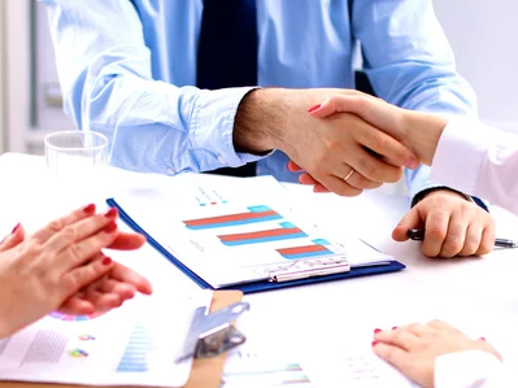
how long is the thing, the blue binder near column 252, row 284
I make the blue binder near column 252, row 284 about 0.32m.
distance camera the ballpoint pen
Roughly 1.63m.
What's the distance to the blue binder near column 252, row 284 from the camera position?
1.42m.
